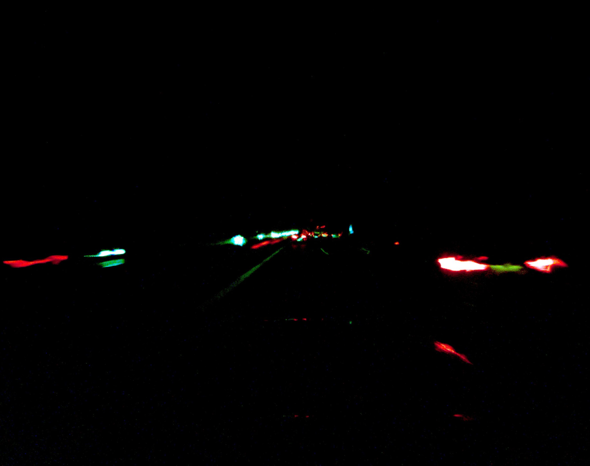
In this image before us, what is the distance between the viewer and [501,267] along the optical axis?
2493 mm

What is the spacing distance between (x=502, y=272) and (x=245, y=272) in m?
7.51

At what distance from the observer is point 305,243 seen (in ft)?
97.4

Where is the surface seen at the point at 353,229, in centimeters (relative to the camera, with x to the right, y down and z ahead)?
(1596, -56, 6521)

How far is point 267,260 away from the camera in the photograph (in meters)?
12.7

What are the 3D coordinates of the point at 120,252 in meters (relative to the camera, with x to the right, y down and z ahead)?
(-19.79, 2.30, 24.40)

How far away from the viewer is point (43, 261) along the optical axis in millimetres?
13387

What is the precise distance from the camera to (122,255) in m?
24.5

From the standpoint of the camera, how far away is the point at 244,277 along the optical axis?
785 cm

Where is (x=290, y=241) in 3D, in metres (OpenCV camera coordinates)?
(-1.17, 1.33, 29.69)

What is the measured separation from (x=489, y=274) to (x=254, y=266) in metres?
8.79

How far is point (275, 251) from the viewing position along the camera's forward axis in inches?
734

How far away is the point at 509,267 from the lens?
2.45 meters

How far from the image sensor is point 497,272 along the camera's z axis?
2.52 meters
